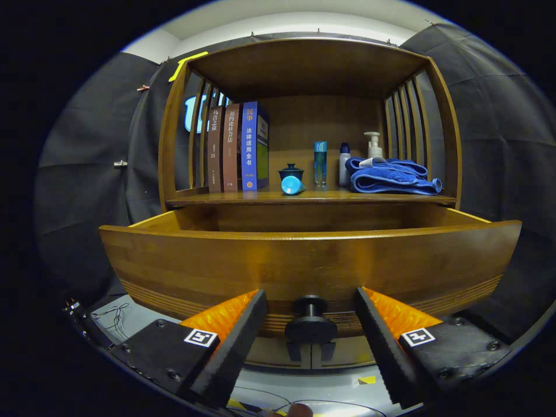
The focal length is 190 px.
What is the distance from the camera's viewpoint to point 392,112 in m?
0.464

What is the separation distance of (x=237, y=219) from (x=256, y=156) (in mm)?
183

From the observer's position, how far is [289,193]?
0.309 metres

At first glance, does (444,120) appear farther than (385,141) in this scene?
No

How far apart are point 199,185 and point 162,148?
7.06 inches

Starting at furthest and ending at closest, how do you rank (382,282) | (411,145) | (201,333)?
(411,145)
(382,282)
(201,333)

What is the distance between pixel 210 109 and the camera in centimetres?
42.8

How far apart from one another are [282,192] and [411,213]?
0.901 ft

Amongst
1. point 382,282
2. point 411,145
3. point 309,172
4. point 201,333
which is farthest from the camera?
point 309,172

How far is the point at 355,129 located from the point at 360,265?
0.571m

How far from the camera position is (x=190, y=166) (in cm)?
39.7

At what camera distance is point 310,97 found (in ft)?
1.778

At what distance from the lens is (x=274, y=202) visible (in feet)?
0.913

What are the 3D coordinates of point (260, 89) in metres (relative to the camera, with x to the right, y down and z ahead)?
(-0.077, -0.430, 0.493)

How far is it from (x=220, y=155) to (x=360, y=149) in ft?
1.402

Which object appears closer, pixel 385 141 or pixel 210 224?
pixel 210 224

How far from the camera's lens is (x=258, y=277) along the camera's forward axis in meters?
0.149

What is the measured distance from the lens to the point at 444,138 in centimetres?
23.2

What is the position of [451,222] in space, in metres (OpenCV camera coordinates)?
(0.269, 0.022, 0.208)

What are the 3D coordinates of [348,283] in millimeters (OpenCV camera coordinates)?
(56, 71, 138)

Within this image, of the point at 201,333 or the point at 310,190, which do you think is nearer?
the point at 201,333

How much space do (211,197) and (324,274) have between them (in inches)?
10.66

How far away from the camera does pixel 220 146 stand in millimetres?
451
